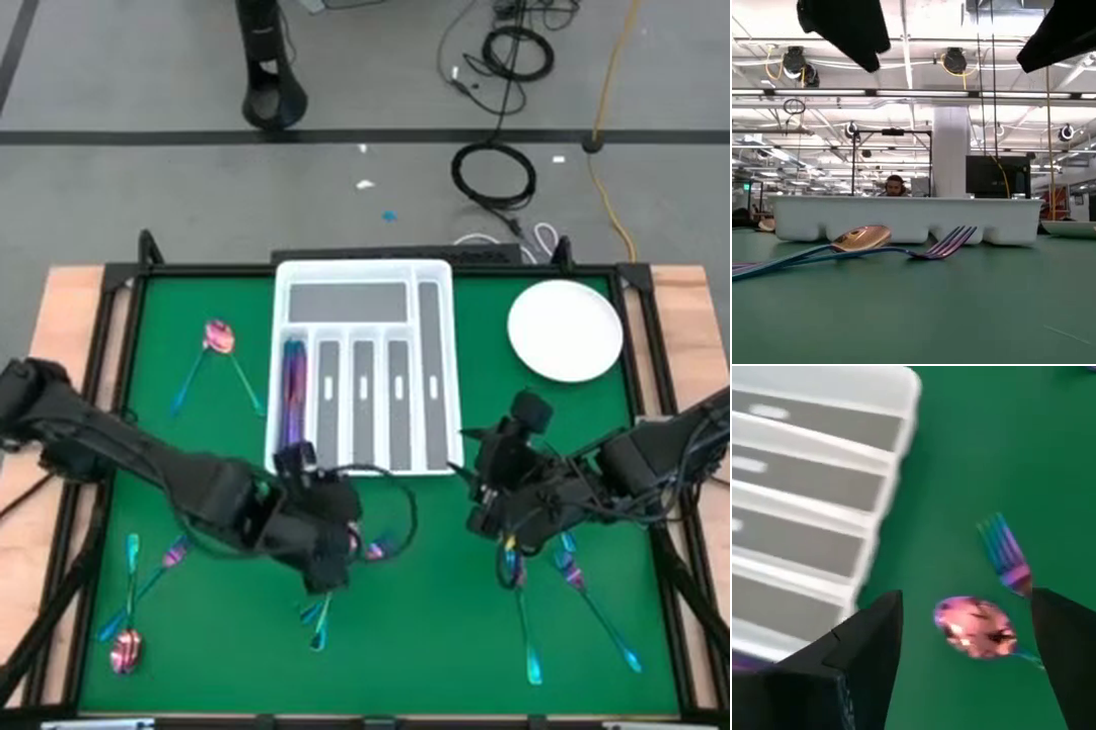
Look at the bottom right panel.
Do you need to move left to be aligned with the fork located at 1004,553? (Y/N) N
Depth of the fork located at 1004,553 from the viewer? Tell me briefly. 27.5 cm from the camera.
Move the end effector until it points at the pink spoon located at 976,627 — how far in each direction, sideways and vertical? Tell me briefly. Jog 1.8 cm right and 8.2 cm down.
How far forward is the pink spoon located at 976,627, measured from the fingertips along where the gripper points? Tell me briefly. Something like 11.5 cm.
